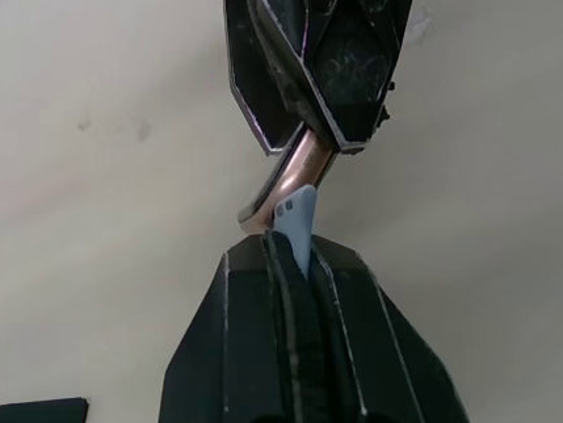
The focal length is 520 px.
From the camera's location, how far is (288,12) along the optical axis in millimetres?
84

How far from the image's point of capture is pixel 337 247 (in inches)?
3.53

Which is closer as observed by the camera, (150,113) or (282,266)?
(282,266)

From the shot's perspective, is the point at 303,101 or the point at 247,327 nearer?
the point at 247,327

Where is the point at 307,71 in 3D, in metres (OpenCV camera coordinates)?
(0.004, -0.022, 0.083)

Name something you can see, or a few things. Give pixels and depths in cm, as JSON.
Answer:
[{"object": "pale blue strap", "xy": [299, 217], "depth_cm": 9.1}]

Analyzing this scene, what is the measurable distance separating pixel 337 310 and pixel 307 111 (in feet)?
0.12

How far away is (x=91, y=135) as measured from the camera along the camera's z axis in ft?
0.94

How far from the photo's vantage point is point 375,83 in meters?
0.09

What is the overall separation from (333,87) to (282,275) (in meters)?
0.03

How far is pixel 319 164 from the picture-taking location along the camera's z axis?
0.307 ft

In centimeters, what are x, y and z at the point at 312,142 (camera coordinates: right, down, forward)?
(0.6, -1.2, 9.4)

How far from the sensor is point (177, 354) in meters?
0.07

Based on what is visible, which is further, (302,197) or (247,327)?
(302,197)

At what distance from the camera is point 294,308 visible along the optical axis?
2.73 inches

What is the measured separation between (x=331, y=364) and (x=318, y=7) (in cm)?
5.6

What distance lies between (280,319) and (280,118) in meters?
0.06

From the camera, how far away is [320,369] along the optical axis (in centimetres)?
6.3
